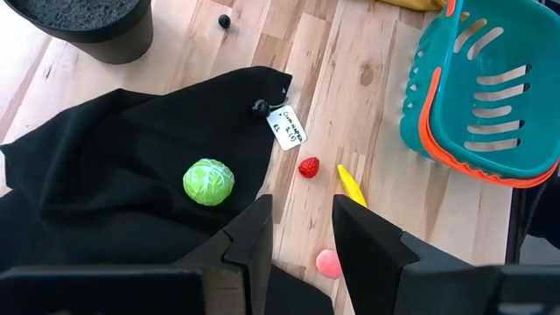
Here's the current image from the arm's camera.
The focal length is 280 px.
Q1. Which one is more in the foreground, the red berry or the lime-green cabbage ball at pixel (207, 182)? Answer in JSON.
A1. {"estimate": "lime-green cabbage ball"}

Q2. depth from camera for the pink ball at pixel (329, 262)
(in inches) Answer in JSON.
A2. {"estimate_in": 12.8}

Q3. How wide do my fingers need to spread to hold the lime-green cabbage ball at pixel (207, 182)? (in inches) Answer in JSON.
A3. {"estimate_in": 1.9}

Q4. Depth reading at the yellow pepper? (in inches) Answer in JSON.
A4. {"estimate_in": 13.7}

